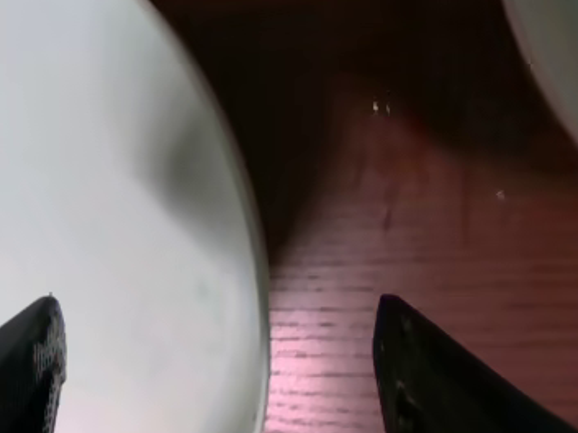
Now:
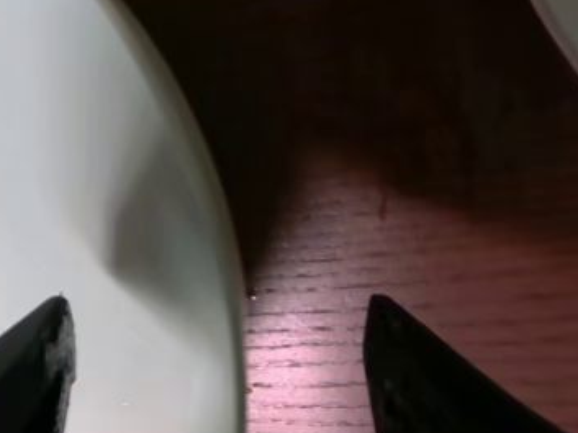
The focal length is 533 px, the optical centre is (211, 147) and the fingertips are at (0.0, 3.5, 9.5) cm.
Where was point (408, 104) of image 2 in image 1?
[415, 132]
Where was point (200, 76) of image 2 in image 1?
[233, 96]
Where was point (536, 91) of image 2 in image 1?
[527, 125]
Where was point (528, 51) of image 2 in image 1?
[522, 91]
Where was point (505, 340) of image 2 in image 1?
[488, 343]
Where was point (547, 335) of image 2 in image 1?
[524, 341]
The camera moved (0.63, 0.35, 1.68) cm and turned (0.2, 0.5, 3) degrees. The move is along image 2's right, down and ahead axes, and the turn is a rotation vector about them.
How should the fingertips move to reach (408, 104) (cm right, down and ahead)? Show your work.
Match in image 1: (415, 132)
Lens distortion: small, but the parallax is too slight for a reliable depth
Depth ≈ 11.7 cm
Right of the camera = (x − centre x) × depth / focal length = (408 − 211) × 11.7 / 533 = 4.3 cm
Down from the camera = (y − centre y) × depth / focal length = (104 − 147) × 11.7 / 533 = -0.9 cm
From the fingertips = (right, down, depth) − fingertips = (4.3, -0.9, 11.7) − (0.0, 3.5, 9.5) = (4.3, -4.4, 2.2) cm
Between the fingers? no
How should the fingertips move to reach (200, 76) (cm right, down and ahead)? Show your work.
Match in image 1: (233, 96)
Lens distortion: small
With the camera's turn undone = (233, 96) rotated by (-0.2, -0.5, -3) degrees = (226, 97)
Disparity in x = 226 − 200 = 26 px
Pixels from centre = 226 − 211 = 15 px
Depth = (focal length × move right − pixels from centre × move ahead) / disparity = (533 × 0.63 − 15 × 1.68) / 26 = (335.79 − 25.2) / 26 = 310.59 / 26 = 11.9 cm
Right of the camera = (x − centre x) × depth / focal length = (200 − 211) × 11.9 / 533 = -0.2 cm
Down from the camera = (y − centre y) × depth / focal length = (76 − 147) × 11.9 / 533 = -1.6 cm
From the fingertips = (right, down, depth) − fingertips = (-0.2, -1.6, 11.9) − (0.0, 3.5, 9.5) = (-0.2, -5.1, 2.4) cm
Between the fingers? no
